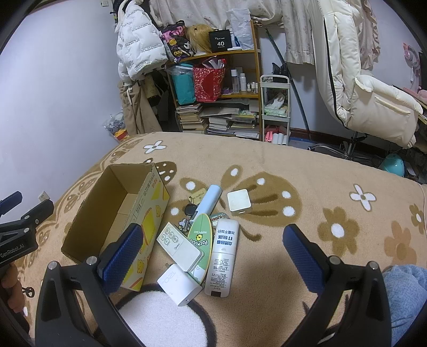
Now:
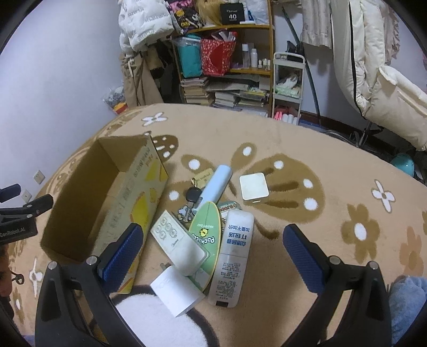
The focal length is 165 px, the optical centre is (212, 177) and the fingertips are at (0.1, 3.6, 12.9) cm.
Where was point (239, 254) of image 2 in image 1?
[227, 251]
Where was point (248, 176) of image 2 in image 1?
[234, 192]
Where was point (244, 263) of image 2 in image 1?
[232, 259]
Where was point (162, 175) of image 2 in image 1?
[165, 195]
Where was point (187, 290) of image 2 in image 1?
[187, 283]
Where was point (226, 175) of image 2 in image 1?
[217, 192]
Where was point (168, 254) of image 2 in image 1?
[171, 255]
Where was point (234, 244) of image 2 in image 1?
[222, 244]
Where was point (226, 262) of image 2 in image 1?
[217, 258]
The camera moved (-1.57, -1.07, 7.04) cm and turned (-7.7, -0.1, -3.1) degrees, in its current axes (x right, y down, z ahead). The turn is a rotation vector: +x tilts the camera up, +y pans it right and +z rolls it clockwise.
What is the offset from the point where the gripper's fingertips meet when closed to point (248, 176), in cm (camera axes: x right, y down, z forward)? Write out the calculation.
Match in image 1: (234, 192)
Lens distortion: small
Corrected for the turn = (234, 192) rotated by (7.7, 0.1, 3.1) degrees = (234, 171)
Disparity in x = 234 - 248 = -14 px
Pixels from centre = 234 - 212 = 22 px
Depth = (focal length * move right - pixels from centre * move ahead) / disparity = (165 * (-1.57) - 22 * 7.04) / (-14) = (-259.05 - 154.88) / (-14) = -413.93 / (-14) = 29.6 cm
Right of the camera ≈ 6.6 cm
Down from the camera ≈ -0.3 cm
From the fingertips = (right, down, depth) - fingertips = (6.6, -0.3, 29.6) - (0.1, 3.6, 12.9) = (6.5, -3.9, 16.7) cm
Between the fingers? no
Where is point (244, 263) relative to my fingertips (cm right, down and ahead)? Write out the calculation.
Match in image 1: (232, 259)
Lens distortion: large, but it has little effect on this depth
Corrected for the turn = (232, 259) rotated by (7.7, 0.1, 3.1) degrees = (228, 234)
Disparity in y = 234 - 263 = -29 px
Pixels from centre = 234 - 177 = 57 px
Depth = (focal length * move down - pixels from centre * move ahead) / disparity = (165 * (-1.07) - 57 * 7.04) / (-29) = (-176.55 - 401.28) / (-29) = -577.83 / (-29) = 19.9 cm
Right of the camera ≈ 4.3 cm
Down from the camera ≈ 11.7 cm
From the fingertips = (right, down, depth) - fingertips = (4.3, 11.7, 19.9) - (0.1, 3.6, 12.9) = (4.2, 8.1, 7.0) cm
Between the fingers? no
